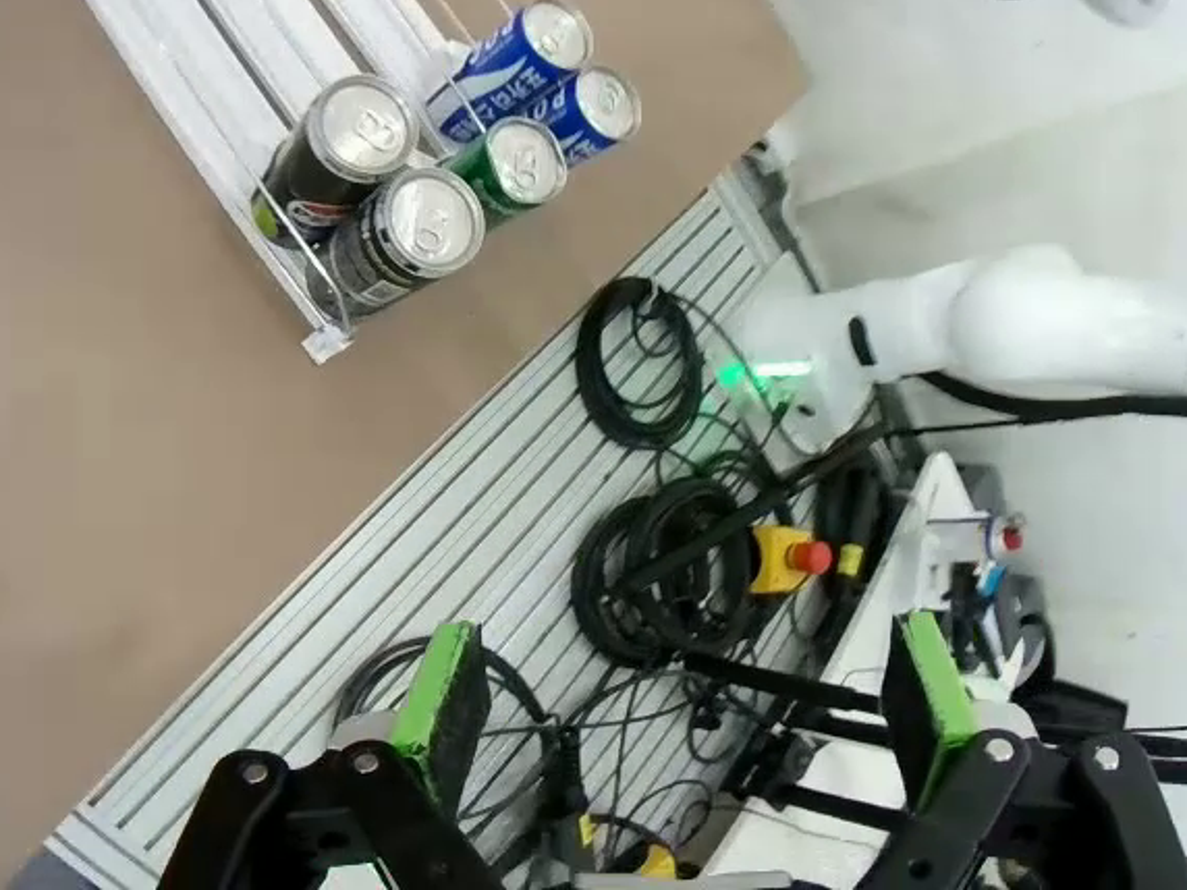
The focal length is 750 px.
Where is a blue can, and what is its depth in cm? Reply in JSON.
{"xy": [590, 113], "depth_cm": 42.3}
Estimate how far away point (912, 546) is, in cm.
101.7
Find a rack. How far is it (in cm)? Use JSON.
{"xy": [235, 3], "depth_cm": 42.0}
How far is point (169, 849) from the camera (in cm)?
48.0
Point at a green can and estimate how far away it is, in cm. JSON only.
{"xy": [513, 164], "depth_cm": 38.7}
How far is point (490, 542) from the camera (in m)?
0.69
